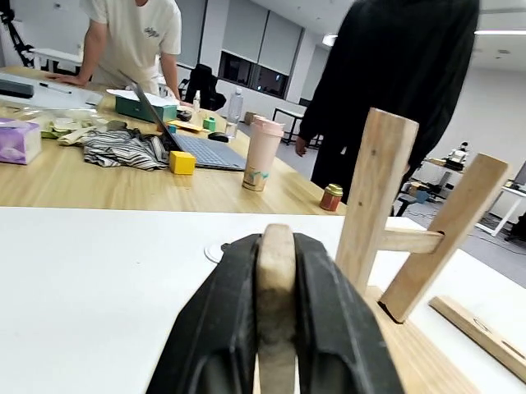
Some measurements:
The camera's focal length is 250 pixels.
Not the length, the width: how wide is the cup, in m? Round it.
=> 0.07
Tell me the actual length of the cup. Use m. Round it.
=> 0.18
